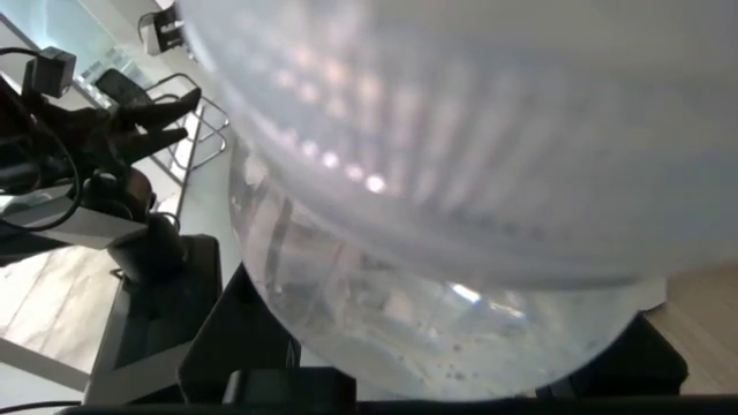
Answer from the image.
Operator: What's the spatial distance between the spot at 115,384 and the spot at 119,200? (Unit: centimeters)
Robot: 21.2 cm
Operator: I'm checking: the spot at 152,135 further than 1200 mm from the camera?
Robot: no
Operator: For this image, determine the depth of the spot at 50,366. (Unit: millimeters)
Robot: 1521 mm
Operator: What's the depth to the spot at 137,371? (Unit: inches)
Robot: 16.6 in
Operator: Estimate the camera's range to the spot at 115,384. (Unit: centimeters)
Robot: 41.4 cm
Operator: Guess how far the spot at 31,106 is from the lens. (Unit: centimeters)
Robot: 39.1 cm
